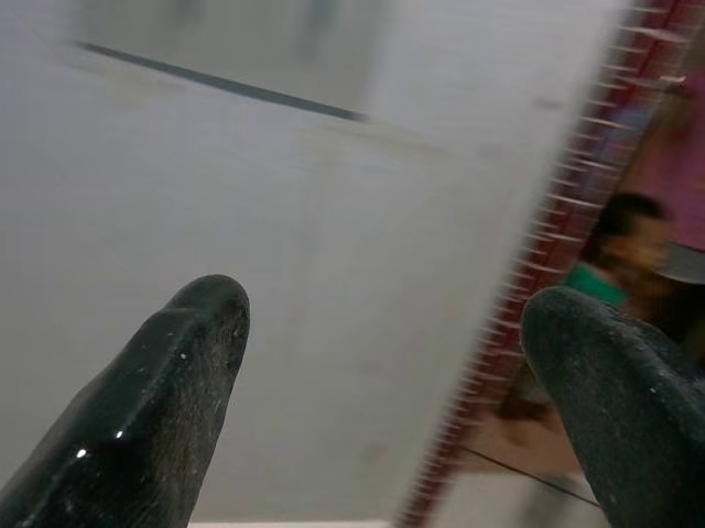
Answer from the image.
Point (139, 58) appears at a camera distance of 20.3 in.
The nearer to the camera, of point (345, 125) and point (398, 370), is point (345, 125).
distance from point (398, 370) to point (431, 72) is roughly 19.3 in
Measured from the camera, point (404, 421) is 33.5 in away.
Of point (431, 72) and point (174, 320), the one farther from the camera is point (431, 72).
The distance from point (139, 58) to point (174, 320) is 21.7 in.
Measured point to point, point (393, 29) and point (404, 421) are 26.2 in apart.
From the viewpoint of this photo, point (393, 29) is 21.1 in away.
